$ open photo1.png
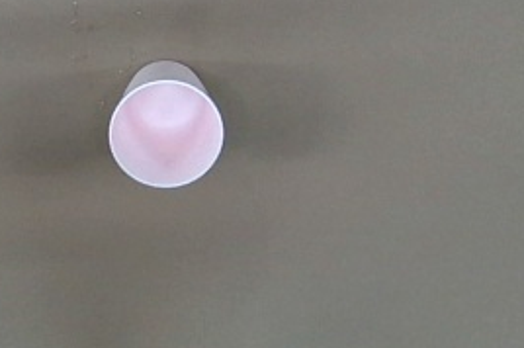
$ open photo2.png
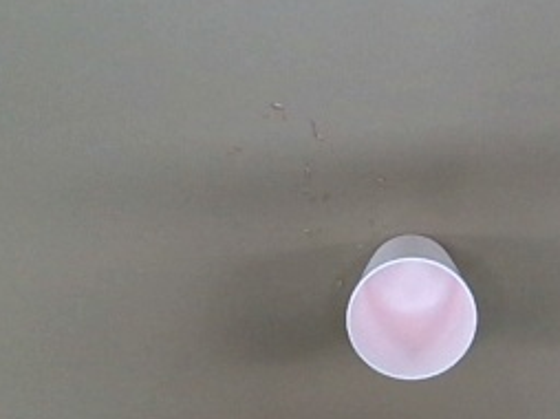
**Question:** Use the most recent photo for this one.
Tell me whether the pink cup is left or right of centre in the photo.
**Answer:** Right

